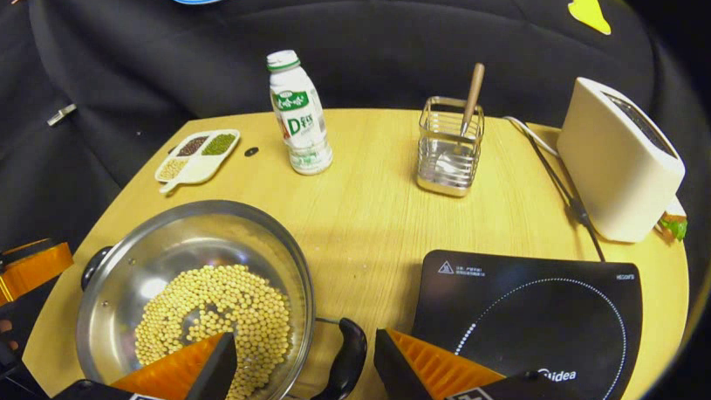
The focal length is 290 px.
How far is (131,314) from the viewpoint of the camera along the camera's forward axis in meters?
0.229

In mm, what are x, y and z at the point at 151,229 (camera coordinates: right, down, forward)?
(-237, 37, 264)

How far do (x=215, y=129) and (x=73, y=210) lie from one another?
0.631 m

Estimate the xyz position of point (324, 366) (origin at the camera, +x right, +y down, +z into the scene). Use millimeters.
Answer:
(-22, 184, 231)

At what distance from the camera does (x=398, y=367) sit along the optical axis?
107 mm

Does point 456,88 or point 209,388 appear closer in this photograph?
point 209,388

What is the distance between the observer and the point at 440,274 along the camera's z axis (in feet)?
0.777

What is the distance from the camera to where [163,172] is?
475mm

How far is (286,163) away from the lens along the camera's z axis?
46.5 centimetres

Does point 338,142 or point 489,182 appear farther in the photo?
point 338,142

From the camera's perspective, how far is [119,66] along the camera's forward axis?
484 mm

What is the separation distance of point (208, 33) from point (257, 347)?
2.317ft

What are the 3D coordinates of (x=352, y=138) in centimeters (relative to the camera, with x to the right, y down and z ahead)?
(-0.4, -12.6, 49.9)

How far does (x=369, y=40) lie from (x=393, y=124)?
24.6 centimetres

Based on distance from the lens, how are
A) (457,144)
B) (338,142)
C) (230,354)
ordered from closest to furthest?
(230,354)
(457,144)
(338,142)

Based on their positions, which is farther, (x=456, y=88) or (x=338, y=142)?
(x=456, y=88)

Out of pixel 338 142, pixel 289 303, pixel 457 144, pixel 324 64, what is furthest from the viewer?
pixel 324 64

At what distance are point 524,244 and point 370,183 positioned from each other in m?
0.234

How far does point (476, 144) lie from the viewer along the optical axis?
0.995 ft

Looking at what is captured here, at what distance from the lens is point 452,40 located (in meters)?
0.509

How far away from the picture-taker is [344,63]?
59.6 cm

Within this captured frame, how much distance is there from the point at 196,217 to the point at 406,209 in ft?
0.846

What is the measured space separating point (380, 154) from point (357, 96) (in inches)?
11.78
